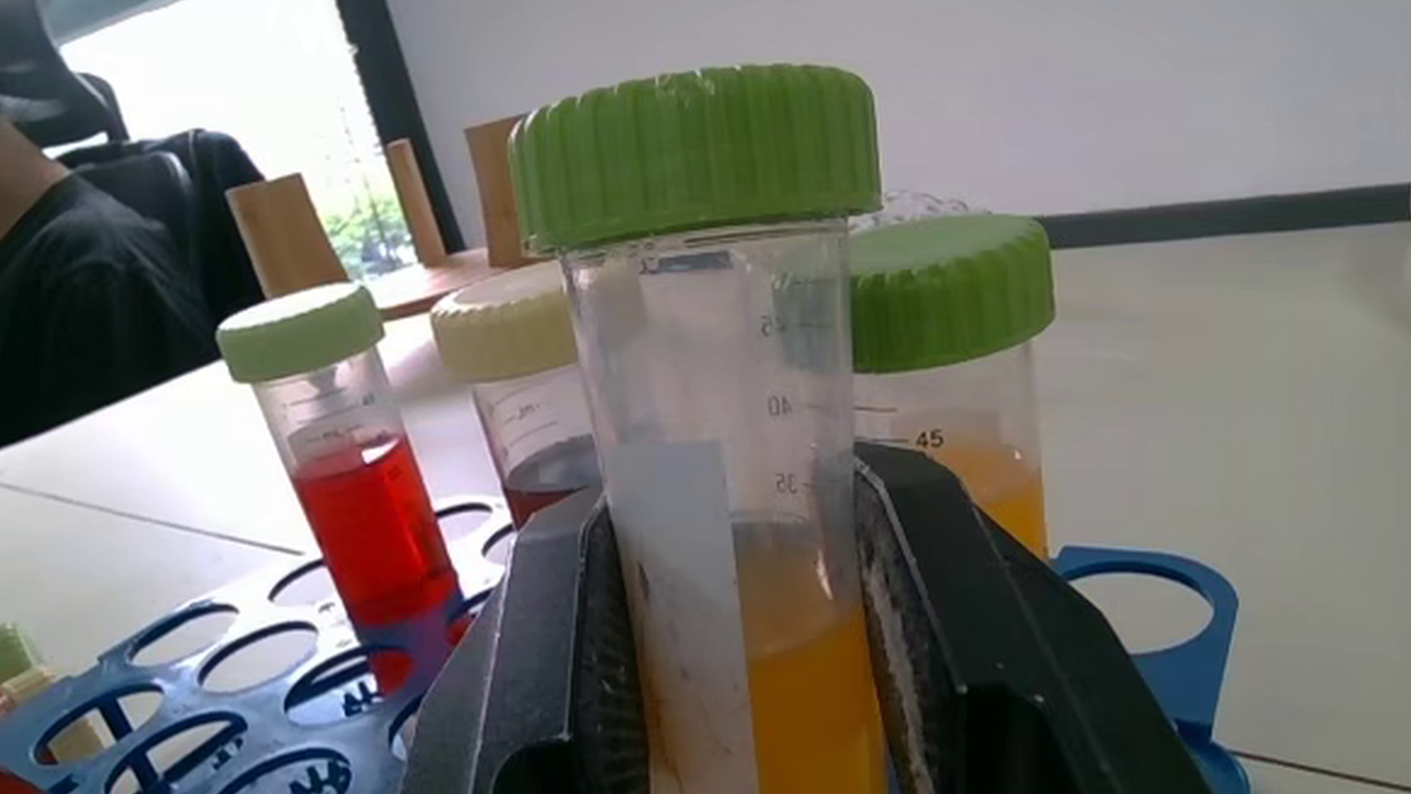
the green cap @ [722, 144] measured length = 1.2 inches
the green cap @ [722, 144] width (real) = 0.5 inches
